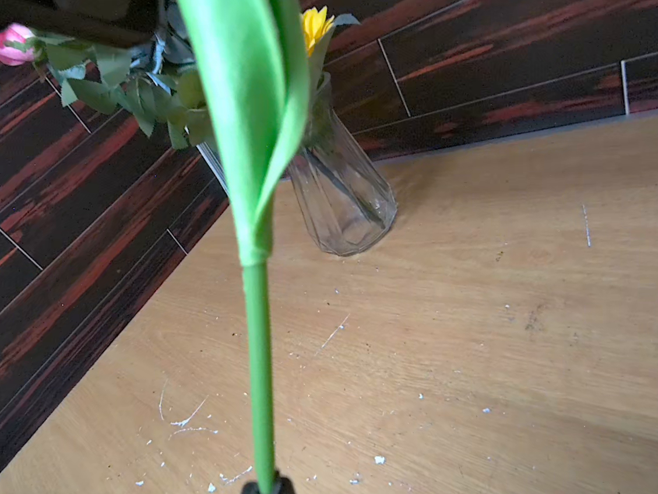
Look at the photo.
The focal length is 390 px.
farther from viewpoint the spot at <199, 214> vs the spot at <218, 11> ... The spot at <199, 214>
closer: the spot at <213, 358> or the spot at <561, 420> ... The spot at <561, 420>
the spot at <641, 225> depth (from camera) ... 0.359 m
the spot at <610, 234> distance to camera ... 0.365 m
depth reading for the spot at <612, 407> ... 0.268 m
